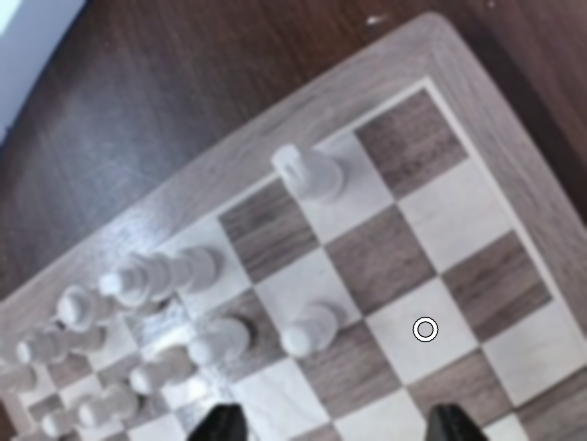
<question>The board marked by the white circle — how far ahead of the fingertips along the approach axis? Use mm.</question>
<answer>58</answer>
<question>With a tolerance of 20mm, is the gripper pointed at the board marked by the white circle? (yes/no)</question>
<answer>No.</answer>
